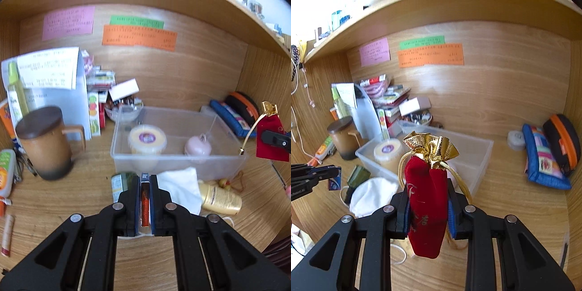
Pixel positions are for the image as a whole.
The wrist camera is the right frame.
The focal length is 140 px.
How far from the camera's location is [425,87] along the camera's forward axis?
413mm

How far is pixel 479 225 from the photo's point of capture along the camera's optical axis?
6.3cm

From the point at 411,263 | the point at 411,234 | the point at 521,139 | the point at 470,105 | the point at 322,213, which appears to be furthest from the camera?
the point at 470,105

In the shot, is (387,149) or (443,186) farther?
(387,149)

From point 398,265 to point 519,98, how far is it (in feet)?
1.530

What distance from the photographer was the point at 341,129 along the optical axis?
30.5 centimetres

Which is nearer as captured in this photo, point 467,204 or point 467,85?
point 467,204

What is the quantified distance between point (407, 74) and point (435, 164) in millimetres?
400

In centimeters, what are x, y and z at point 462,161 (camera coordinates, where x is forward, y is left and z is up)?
(33.4, -6.4, -3.9)

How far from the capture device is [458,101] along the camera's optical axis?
1.322 feet

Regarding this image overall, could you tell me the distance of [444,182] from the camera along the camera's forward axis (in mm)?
96

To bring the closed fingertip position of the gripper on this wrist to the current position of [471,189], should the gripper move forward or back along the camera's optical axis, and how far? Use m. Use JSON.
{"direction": "forward", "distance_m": 0.054}

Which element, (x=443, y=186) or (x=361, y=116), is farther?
(x=361, y=116)

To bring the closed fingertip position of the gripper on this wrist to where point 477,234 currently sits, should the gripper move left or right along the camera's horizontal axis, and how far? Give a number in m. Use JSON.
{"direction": "right", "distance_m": 0.028}

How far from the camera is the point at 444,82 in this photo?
0.381 m

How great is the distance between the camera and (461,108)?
1.353 feet

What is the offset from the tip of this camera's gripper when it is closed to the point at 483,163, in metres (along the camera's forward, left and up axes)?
(0.094, -0.086, 0.010)

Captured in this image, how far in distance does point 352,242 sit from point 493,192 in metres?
0.267

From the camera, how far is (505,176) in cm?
28.7

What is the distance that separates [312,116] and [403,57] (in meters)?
0.385

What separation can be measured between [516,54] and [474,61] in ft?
0.395

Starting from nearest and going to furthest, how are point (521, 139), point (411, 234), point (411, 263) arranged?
point (411, 234) < point (411, 263) < point (521, 139)

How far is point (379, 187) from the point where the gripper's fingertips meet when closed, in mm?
152

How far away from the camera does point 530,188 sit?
0.247 m

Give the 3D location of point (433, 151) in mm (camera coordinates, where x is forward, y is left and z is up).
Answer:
(108, 2, -5)

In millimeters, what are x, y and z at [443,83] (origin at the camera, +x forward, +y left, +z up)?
(385, -21, 187)

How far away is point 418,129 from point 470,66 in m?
0.228
